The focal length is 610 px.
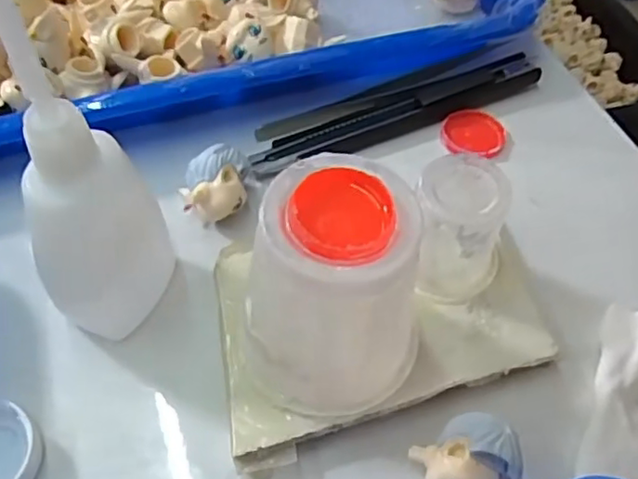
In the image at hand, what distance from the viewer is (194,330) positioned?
206mm

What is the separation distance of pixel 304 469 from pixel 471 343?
6.7 centimetres

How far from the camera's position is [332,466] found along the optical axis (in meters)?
0.180

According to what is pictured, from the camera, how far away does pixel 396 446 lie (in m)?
0.183

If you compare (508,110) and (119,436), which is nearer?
(119,436)

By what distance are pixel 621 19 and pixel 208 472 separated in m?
0.695

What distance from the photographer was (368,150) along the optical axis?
0.846 feet

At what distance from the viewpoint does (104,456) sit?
178 mm

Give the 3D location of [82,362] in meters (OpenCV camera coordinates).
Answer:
(-0.078, 0.041, 0.194)

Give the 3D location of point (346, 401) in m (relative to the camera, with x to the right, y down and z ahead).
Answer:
(0.008, 0.049, 0.181)

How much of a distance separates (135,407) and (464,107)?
0.183 meters

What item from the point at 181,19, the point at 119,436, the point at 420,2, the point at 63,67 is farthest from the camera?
the point at 420,2

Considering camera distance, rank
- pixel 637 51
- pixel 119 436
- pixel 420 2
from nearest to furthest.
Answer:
pixel 119 436 < pixel 420 2 < pixel 637 51

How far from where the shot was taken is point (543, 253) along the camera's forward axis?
0.232 m

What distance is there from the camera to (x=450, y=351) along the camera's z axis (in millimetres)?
194

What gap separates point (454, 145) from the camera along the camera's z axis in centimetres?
26.0

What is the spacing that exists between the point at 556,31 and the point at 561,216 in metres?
0.542

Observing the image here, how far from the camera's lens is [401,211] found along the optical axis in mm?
151

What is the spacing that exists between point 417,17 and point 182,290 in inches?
6.98

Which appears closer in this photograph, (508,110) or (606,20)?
(508,110)

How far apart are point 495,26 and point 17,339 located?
22.4 cm

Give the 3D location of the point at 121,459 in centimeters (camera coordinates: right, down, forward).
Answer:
(-6.0, 6.7, 17.7)

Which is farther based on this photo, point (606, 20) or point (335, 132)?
point (606, 20)
